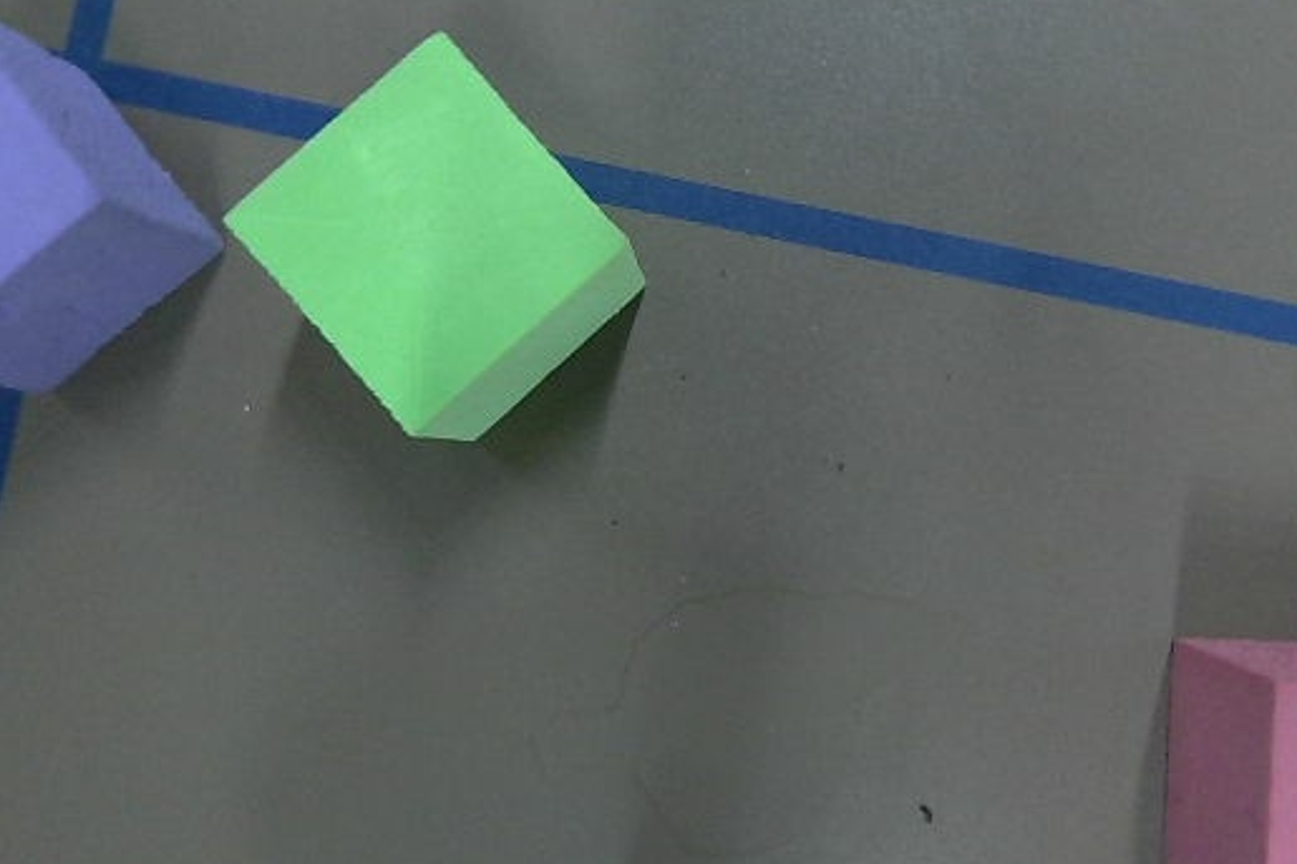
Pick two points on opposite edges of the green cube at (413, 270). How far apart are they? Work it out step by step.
True span ~ 5.9 cm
Edge pixels: (332, 342), (548, 153)
Span in pixels = sqrt((548 - 332)**2 + (342 - 153)**2) = 287 px
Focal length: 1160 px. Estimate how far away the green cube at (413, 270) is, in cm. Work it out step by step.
Distance = focal length * true span / span in pixels = 1160 * 5.9 / 287 = 23.8 cm
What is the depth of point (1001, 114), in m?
0.30
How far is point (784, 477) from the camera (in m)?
0.30
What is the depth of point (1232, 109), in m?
0.29
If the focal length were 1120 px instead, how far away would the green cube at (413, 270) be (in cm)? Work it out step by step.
Distance = focal length * true span / span in pixels = 1120 * 5.9 / 287 = 23.0 cm
